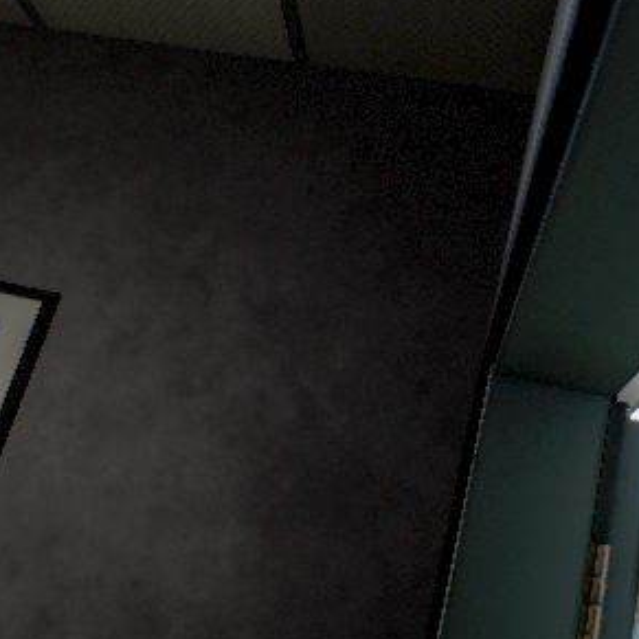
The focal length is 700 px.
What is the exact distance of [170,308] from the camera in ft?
7.30

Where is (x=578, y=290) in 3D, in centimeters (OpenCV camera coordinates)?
(31, -3, 84)

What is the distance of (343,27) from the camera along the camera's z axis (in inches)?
90.5

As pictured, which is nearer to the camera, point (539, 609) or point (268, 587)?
point (539, 609)

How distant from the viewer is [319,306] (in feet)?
7.09

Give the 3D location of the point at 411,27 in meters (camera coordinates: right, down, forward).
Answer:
(0.29, -0.89, 2.22)

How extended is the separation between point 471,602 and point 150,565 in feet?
3.75

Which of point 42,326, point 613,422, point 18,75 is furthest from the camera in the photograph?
point 18,75

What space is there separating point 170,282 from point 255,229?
0.32 m

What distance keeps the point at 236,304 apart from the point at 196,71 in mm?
909

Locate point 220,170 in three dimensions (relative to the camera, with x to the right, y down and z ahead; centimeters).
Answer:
(-32, -49, 239)

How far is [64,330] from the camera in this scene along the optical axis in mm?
2245

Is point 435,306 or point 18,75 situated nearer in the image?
point 435,306

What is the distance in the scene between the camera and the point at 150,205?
238 centimetres

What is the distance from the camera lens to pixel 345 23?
2278 mm

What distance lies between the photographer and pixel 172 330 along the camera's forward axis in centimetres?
220

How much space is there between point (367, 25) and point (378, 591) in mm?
1697

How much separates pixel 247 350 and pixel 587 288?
142 cm

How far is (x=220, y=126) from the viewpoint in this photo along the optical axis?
246 centimetres

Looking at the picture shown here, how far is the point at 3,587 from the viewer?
197cm

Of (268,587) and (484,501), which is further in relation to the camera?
(268,587)

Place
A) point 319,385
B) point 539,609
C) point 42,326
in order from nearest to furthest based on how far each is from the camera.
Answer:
point 539,609
point 319,385
point 42,326

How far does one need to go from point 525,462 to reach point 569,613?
0.24 meters
